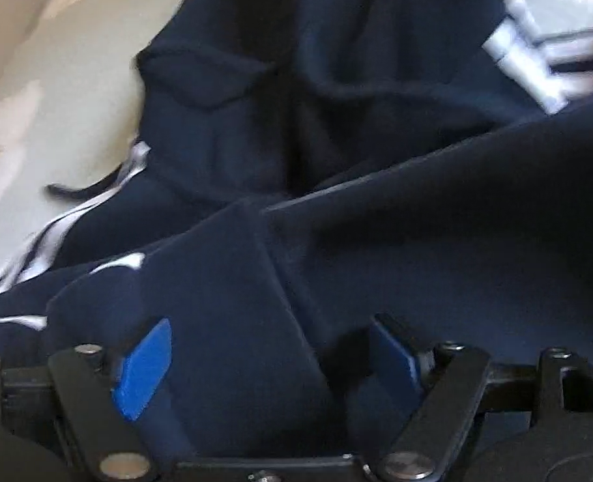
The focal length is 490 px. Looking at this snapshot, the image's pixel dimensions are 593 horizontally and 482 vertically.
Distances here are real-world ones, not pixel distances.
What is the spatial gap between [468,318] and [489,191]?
3.9cm

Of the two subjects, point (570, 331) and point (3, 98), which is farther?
point (3, 98)

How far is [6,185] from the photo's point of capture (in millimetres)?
400

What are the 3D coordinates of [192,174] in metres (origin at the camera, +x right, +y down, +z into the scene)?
(-0.051, -0.032, 0.230)

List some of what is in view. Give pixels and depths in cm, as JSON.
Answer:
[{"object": "navy fabric", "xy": [239, 307], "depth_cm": 13.8}]

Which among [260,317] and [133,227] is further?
[133,227]

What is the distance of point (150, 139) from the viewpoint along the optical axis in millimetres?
245

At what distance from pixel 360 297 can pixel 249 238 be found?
3.7cm

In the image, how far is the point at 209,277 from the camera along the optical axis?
14.1 centimetres

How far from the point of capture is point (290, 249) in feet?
0.477

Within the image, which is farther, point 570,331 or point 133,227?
point 133,227

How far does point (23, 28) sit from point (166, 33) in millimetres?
1330

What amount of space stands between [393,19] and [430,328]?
0.390ft

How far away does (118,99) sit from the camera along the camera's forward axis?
1.107ft

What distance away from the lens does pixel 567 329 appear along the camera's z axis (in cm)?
12.9

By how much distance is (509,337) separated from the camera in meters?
0.138

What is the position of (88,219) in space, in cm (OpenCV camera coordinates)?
(-11.5, -1.1, 25.0)

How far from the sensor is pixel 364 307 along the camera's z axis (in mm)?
141
